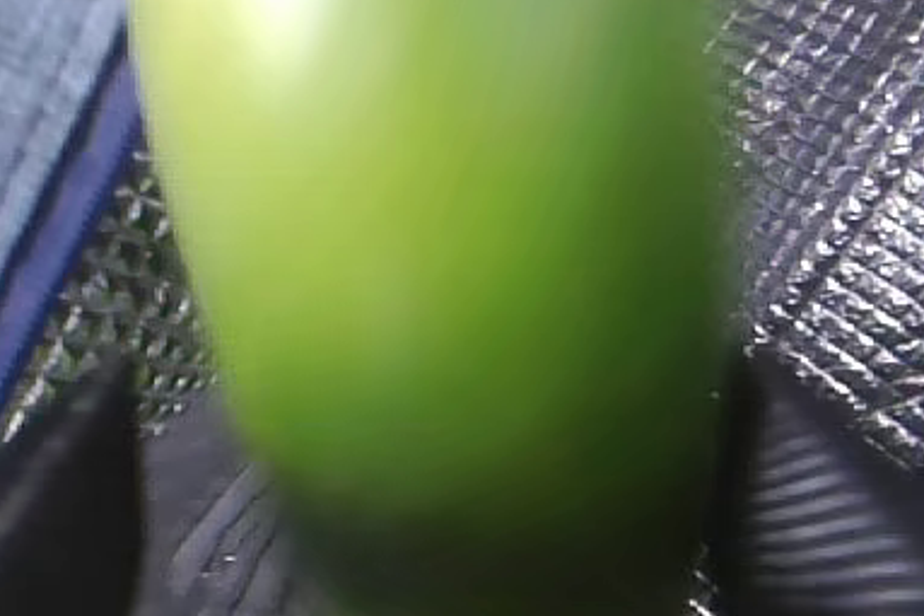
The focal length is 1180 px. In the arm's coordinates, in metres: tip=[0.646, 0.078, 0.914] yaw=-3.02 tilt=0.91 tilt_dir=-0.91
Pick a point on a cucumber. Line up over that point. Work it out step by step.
Cucumber: pixel (433, 182)
Spot straight below the gripper: (423, 434)
Error right in the image ≈ 0.023 m
Error up in the image ≈ 0.013 m
Image right, in the arm's axes = (cos(yaw), sin(yaw)) = (cos(-3.02), sin(-3.02)) = (-0.993, -0.121)
Image up, in the arm's axes = (-sin(yaw), cos(yaw)) = (0.121, -0.993)
Move = error right × image right + error up × image up = 0.023 × (-0.993, -0.121) + 0.013 × (0.121, -0.993) = (-0.021, -0.016) m
Target = tip + move = (0.646, 0.078) + (-0.021, -0.016) = (0.625, 0.062) m
Distance to move = √((-0.021)² + (-0.016)²) = 0.026 m
Lined up before the move (within 0.02 m)? 0.026 ≥ 0.02, so no
